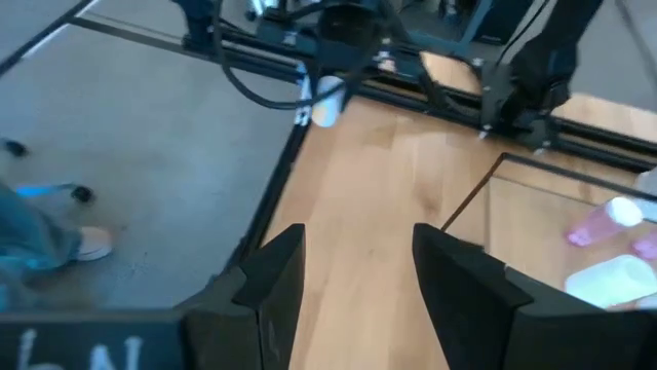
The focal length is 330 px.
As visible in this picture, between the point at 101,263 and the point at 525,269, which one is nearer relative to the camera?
the point at 525,269

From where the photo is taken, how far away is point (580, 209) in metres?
0.358

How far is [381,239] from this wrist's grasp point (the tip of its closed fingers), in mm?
378

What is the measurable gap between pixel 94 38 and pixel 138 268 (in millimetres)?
1356

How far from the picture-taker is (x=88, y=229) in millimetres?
1157

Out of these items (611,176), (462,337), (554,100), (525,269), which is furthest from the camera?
(611,176)

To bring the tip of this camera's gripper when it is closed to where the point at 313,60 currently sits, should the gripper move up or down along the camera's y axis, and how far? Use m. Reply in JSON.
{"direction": "up", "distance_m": 0.149}

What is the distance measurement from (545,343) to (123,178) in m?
1.550

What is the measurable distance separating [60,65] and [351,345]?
1.989 m

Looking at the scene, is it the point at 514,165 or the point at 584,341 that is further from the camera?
the point at 514,165

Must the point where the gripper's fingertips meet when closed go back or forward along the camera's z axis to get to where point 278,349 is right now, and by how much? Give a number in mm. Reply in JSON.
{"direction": "back", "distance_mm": 35}

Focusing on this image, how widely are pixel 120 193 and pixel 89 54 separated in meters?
0.896

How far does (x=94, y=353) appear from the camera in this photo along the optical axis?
0.035 metres

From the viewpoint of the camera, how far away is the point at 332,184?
20.42 inches

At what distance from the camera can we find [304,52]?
1.142 ft

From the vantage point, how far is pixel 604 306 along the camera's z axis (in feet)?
0.936

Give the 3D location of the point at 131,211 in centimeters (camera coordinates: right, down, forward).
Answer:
(-75.1, 10.0, 127.1)

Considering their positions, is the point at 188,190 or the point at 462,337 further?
the point at 188,190

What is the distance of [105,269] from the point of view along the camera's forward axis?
3.776 ft

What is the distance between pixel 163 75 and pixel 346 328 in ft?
5.525

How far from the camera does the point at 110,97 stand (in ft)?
5.110

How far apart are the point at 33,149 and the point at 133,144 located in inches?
15.21

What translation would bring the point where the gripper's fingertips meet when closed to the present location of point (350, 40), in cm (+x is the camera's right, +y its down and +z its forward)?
(0.8, -14.1, 17.3)

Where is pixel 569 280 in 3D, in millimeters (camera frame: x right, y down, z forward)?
(223, 88, 305)

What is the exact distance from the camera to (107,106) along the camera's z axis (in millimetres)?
1525

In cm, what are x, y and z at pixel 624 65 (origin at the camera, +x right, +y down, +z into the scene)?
(189.5, -76.4, 211.2)

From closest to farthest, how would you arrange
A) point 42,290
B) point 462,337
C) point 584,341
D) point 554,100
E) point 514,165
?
point 584,341, point 462,337, point 514,165, point 554,100, point 42,290
